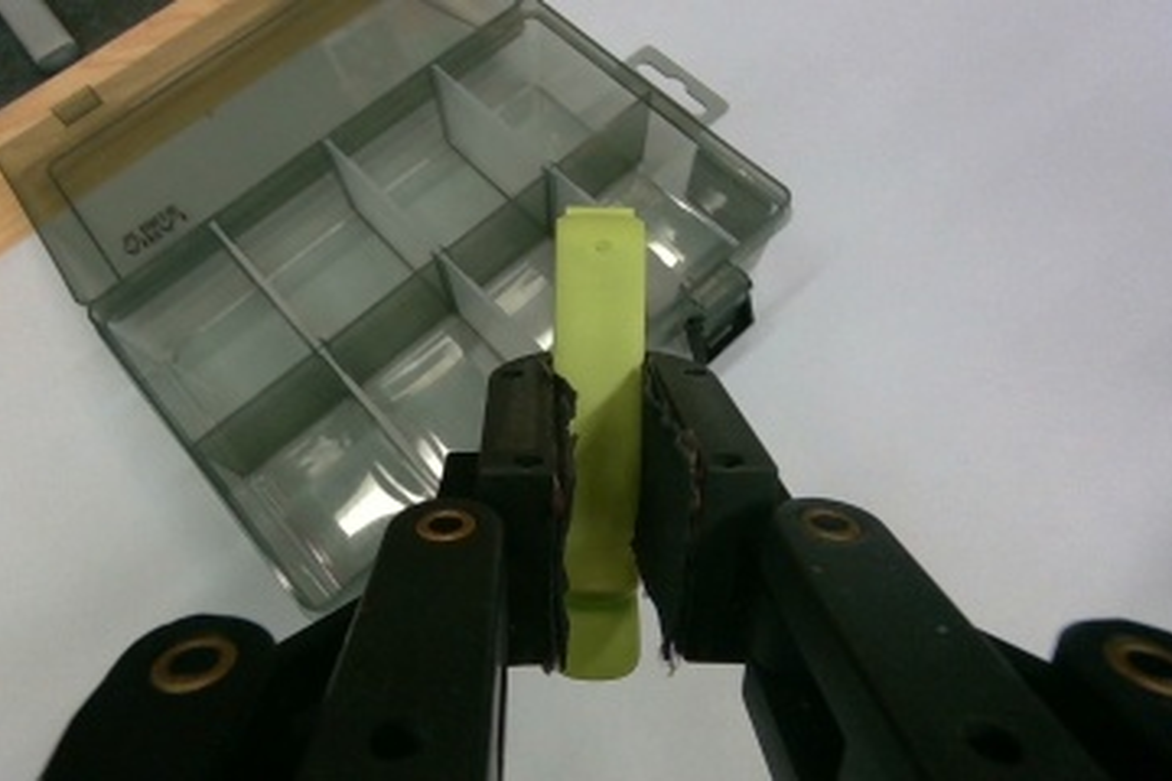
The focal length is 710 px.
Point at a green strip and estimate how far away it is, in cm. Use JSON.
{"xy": [597, 343], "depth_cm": 8.8}
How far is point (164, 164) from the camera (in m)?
0.28
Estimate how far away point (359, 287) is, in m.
0.27
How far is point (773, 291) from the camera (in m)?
0.26
